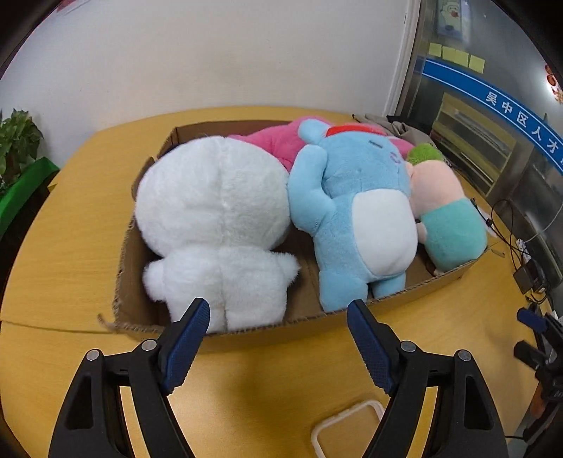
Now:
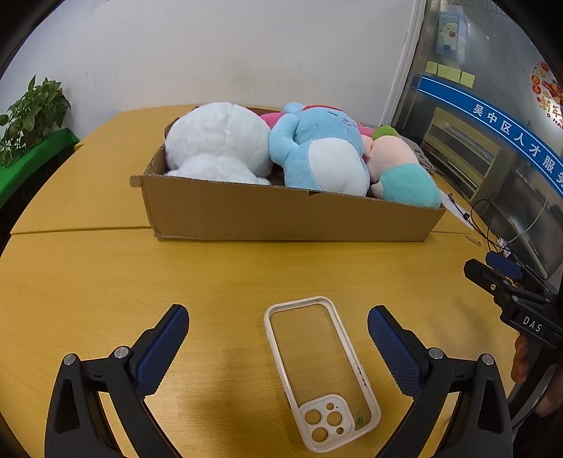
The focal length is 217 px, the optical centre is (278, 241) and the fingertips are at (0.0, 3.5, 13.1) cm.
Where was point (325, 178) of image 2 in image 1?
[377, 260]
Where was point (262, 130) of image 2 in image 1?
[278, 183]
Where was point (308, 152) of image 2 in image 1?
[352, 218]
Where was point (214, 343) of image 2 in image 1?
out of view
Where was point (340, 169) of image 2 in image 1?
[396, 242]
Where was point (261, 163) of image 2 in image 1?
[280, 235]
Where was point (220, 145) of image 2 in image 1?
[217, 230]
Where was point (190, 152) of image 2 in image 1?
[174, 242]
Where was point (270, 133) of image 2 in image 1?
[288, 183]
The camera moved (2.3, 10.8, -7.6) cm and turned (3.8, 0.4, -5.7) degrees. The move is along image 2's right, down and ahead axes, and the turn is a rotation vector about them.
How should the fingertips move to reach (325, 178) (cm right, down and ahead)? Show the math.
Match in image 1: (377, 260)
Lens distortion: small
Corrected for the turn = (377, 260) rotated by (-3.8, -0.4, 5.7) degrees = (373, 284)
Parallax in y = 284 - 178 = 106 px
Pixels from centre = 284 - 241 = 43 px
Depth = (focal length * move down - pixels from centre * move ahead) / parallax = (217 * 10.8 - 43 * (-7.6)) / 106 = (2343.6 - (-326.8)) / 106 = 2670.4 / 106 = 25.2 cm
Right of the camera: about 5.7 cm
Down from the camera: about -7.7 cm
From the fingertips = (right, down, depth) - fingertips = (5.7, -7.7, 25.2) - (0.0, 3.5, 13.1) = (5.7, -11.2, 12.1) cm
Would closing now pinch that exact spot? no
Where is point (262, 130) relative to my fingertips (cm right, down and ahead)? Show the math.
Match in image 1: (278, 183)
Lens distortion: too large to triangulate
Estimated depth: about 25.4 cm
Right of the camera: about -2.1 cm
Down from the camera: about -14.5 cm
From the fingertips = (right, down, depth) - fingertips = (-2.1, -14.5, 25.4) - (0.0, 3.5, 13.1) = (-2.1, -18.0, 12.3) cm
Would closing now pinch that exact spot? no
